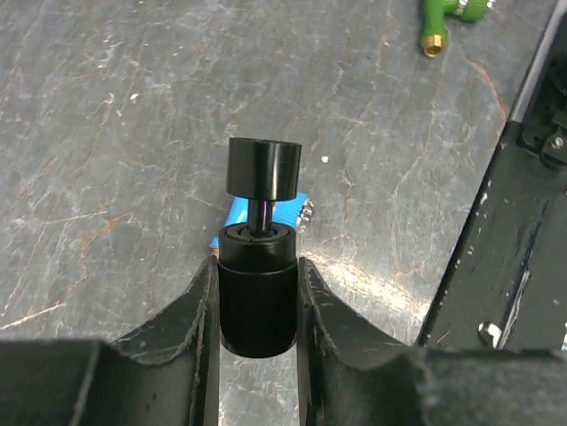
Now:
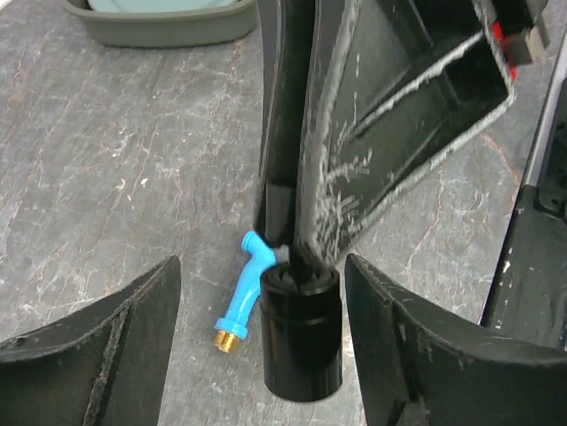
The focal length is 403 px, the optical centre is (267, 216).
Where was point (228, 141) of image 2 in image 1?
[222, 58]
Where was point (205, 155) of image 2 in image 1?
[197, 71]
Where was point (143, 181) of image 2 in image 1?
[133, 96]
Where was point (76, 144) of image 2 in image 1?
[57, 52]
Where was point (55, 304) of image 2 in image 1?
[49, 220]
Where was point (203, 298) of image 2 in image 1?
[197, 218]
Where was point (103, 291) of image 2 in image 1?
[97, 208]
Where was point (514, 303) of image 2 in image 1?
[486, 232]
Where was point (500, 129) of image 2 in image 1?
[495, 62]
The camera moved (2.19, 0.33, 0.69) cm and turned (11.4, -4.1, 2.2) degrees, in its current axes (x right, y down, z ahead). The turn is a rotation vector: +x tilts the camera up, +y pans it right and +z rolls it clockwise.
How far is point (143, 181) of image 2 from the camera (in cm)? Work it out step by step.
Match in image 1: (133, 96)
Lens distortion: small
With the camera's turn undone = (133, 96) rotated by (-11.4, 4.1, -2.2) degrees = (166, 185)
Parallax in x = 166 - 143 = 23 px
Pixels from centre = 166 - 267 = -101 px
Depth = (focal length × move right - pixels from centre × move ahead) / parallax = (403 × 2.19 - (-101) × 0.69) / 23 = (882.57 - (-69.69)) / 23 = 952.26 / 23 = 41.4 cm
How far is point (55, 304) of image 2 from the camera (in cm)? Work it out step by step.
Match in image 1: (49, 220)
Lens distortion: small
With the camera's turn undone = (49, 220) rotated by (-11.4, 4.1, -2.2) degrees = (82, 308)
Parallax in x = 82 - 55 = 27 px
Pixels from centre = 82 - 267 = -185 px
Depth = (focal length × move right - pixels from centre × move ahead) / parallax = (403 × 2.19 - (-185) × 0.69) / 27 = (882.57 - (-127.65)) / 27 = 1010.22 / 27 = 37.4 cm
